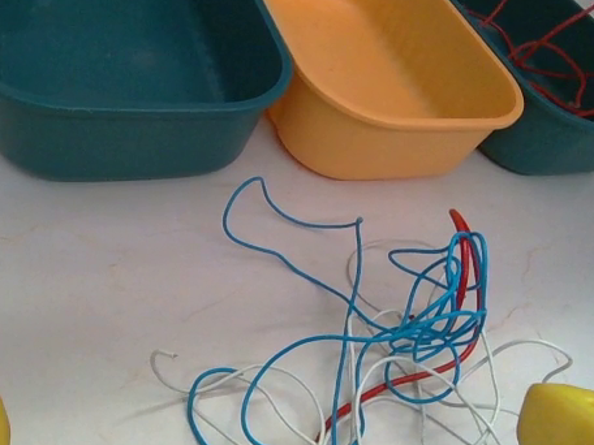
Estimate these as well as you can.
1. In an upside-down mirrored copy of this picture, flipped only top to bottom, which half holds the part of the orange bin at x=399, y=89: left or right?
Right.
2. Gust hitting the orange bin at x=399, y=89 on its centre-facing side: would it move right or left in the photo?
Right.
